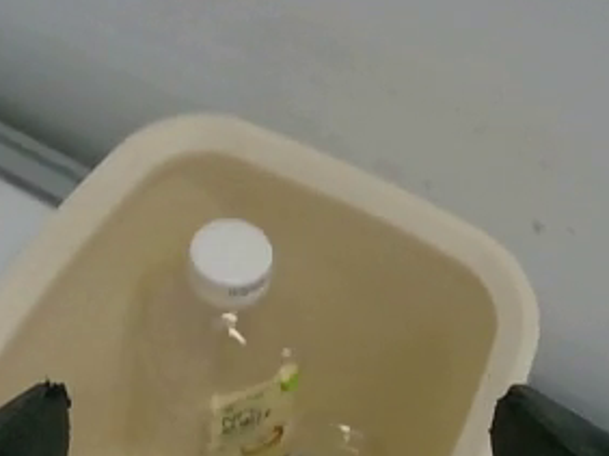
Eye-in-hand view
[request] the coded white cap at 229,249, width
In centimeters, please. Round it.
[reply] Around 4 cm, I'd say.
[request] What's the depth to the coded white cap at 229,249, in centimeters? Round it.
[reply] It's about 40 cm away.
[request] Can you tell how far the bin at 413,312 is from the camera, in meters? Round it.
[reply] About 0.41 m from the camera.
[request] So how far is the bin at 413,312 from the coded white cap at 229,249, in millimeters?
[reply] Straight line: 92 mm.
